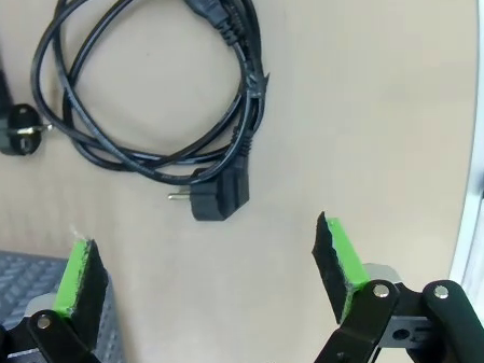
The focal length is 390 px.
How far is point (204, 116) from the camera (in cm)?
27.4
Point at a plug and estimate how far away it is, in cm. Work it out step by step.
Position in the image: (217, 197)
Edges: (209, 180), (229, 215)
Apparent span = √((229 - 209)² + (215 - 180)²) = 40 px
Physical span ≈ 2.7 cm
Distance = focal length × physical span / apparent span = 390 × 2.7 / 40 = 26.3 cm
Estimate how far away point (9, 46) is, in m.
0.263
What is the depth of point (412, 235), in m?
0.294
